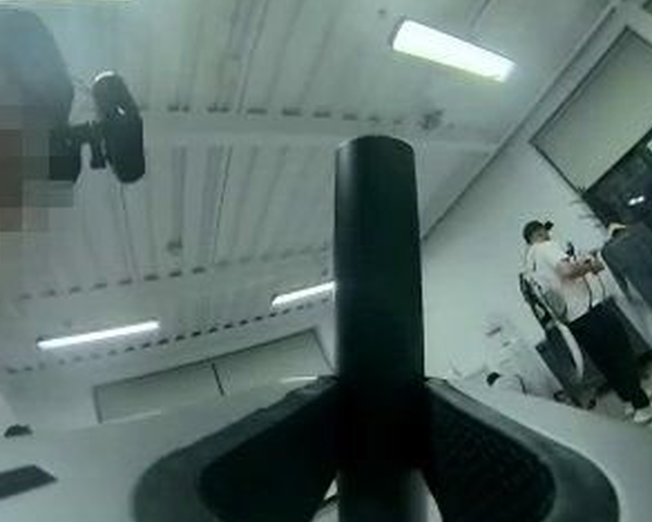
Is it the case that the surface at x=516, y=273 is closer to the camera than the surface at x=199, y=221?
Nope

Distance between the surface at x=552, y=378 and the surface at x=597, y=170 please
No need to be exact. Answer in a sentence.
The vector from the surface at x=552, y=378 to the surface at x=597, y=170 has a length of 7ft.

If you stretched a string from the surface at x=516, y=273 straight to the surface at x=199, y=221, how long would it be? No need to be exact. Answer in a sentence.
Going straight from the surface at x=516, y=273 to the surface at x=199, y=221 covers 10ft.

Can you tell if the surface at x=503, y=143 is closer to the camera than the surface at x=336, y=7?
Nope

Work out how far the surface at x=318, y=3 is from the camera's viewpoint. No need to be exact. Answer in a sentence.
Seen from the camera, the surface at x=318, y=3 lies at a depth of 5ft.

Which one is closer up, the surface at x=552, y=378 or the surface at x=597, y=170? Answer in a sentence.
Comparing the surface at x=552, y=378 and the surface at x=597, y=170, the smaller distance from the camera belongs to the surface at x=597, y=170.

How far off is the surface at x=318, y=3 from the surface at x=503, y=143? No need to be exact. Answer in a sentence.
A straight line from the surface at x=503, y=143 to the surface at x=318, y=3 would be 8ft long.

